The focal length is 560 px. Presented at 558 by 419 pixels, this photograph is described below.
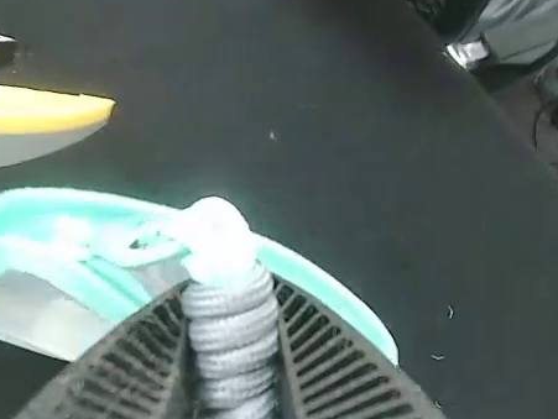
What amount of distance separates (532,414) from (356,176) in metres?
0.210

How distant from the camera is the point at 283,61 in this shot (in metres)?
0.443

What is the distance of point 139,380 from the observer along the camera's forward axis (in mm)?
95

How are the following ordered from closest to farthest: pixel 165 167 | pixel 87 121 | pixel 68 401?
pixel 68 401
pixel 87 121
pixel 165 167

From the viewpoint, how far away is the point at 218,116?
41.3 cm

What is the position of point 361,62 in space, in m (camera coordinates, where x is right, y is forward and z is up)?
(0.069, 0.463, 0.122)

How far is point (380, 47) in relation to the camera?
473mm

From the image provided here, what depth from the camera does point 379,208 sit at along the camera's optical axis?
0.424m

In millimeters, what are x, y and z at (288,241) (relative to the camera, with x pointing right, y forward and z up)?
(7, 396, -23)

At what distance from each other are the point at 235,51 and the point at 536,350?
319 millimetres

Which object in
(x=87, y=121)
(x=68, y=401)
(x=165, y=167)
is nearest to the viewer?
(x=68, y=401)

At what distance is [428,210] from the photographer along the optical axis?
0.434m

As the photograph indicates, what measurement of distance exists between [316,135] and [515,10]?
476mm

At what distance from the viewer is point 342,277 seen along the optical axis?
39.7 centimetres

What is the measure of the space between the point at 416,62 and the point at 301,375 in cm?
42.3

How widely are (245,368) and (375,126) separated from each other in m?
0.361

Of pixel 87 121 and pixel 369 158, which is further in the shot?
pixel 369 158

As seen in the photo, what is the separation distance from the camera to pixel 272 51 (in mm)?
443

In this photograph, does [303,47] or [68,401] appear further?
[303,47]

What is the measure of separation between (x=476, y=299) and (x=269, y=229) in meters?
0.165

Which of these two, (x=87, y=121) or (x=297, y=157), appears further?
(x=297, y=157)

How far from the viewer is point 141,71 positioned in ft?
1.336

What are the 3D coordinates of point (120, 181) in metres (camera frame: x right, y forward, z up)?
(-0.107, 0.378, 0.019)
